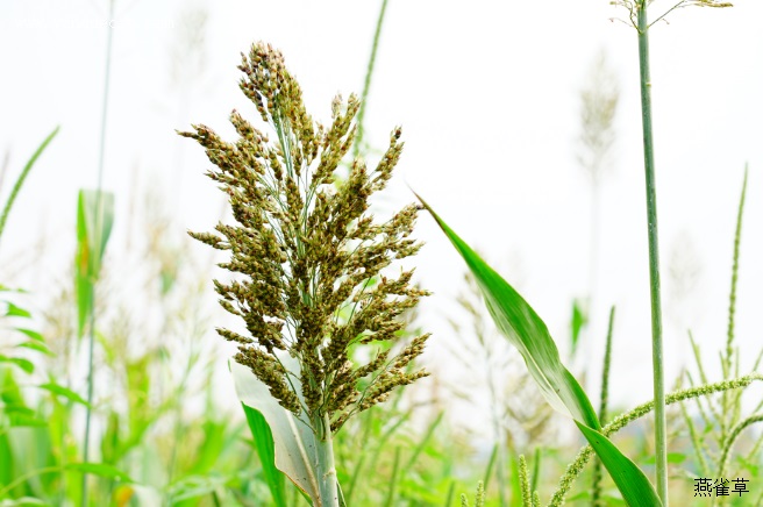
How far does the camera sit from the broad green leaf @ 526,335, in inches? A rough figure will do. Don't use digits.
thirty-three inches

